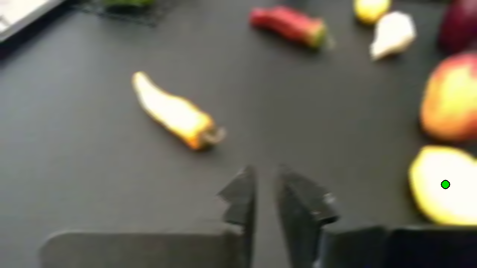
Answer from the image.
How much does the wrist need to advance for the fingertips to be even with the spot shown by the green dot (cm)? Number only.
7.8
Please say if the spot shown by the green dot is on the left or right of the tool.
right
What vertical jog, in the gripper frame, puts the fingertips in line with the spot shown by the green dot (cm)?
5.1 down
